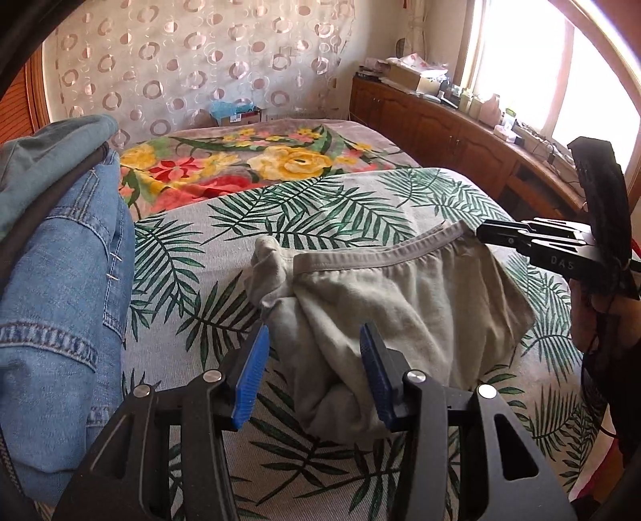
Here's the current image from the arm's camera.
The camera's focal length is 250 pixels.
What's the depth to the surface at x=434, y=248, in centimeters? 19.0 cm
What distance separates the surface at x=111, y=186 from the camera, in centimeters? 12.6 cm
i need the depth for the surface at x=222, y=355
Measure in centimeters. 13.9 cm
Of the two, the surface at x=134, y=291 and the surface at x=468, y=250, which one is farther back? the surface at x=468, y=250
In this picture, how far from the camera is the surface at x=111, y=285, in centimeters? 12.9 cm
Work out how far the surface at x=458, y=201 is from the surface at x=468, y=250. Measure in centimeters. 13.1 cm
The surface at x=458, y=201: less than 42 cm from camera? yes
